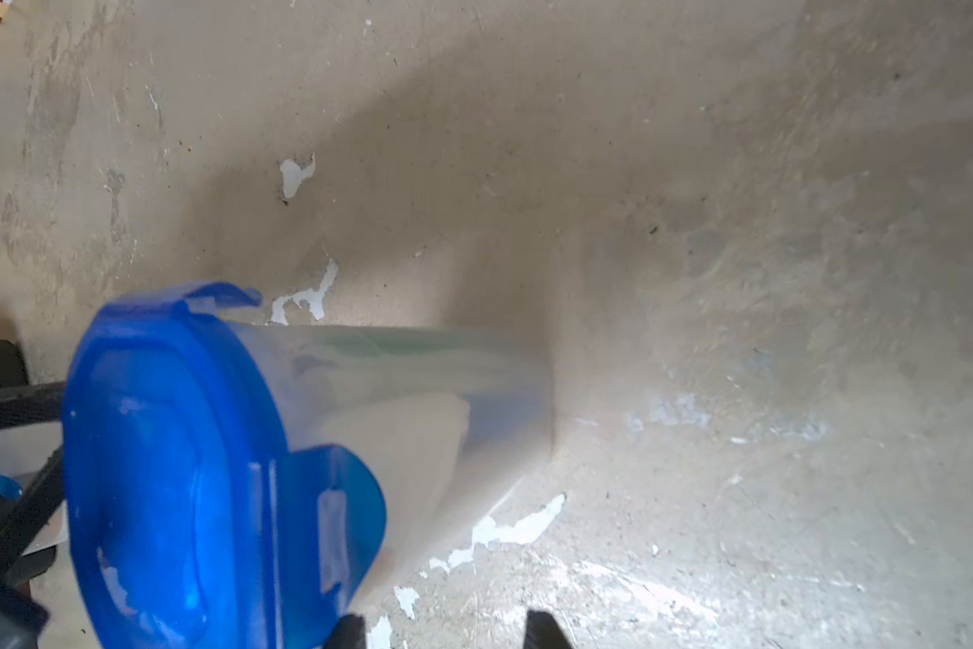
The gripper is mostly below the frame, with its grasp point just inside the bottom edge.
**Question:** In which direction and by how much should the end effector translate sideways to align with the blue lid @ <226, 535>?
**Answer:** Left 3.9 cm.

